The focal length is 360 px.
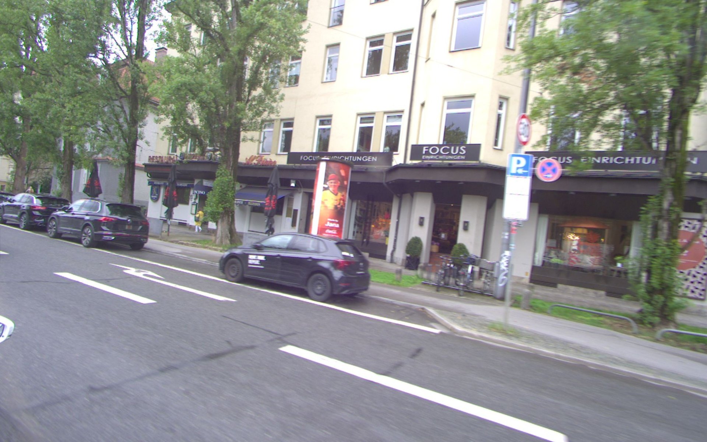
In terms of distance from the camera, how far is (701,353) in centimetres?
721

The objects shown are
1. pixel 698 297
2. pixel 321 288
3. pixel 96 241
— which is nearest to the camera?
pixel 321 288

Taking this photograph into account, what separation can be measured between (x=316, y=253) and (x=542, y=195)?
1154cm

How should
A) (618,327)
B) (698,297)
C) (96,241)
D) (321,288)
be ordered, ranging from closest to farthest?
(321,288) < (618,327) < (96,241) < (698,297)

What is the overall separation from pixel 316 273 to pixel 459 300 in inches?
165

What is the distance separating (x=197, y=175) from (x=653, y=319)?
83.6 feet

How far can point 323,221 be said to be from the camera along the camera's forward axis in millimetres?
14202

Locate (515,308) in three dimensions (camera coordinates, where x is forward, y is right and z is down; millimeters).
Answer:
(9901, 4376, 2023)

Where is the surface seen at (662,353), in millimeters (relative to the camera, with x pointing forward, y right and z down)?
(6758, 5722, 2194)

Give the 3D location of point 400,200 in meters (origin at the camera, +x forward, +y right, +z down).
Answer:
(19.06, 2.40, -1.55)

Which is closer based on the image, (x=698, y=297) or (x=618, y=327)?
(x=618, y=327)

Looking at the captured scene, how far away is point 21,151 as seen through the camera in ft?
96.4

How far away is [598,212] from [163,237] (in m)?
20.4

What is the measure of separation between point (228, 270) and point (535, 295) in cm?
968

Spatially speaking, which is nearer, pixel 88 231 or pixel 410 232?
pixel 88 231

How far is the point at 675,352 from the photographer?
698 cm

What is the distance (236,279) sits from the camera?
9119 mm

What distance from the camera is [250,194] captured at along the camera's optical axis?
23.2 meters

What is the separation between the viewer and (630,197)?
13.9 m

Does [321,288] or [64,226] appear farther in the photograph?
[64,226]

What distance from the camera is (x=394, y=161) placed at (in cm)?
1949

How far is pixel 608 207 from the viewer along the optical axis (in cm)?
1444

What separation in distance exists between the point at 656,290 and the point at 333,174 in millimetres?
10465
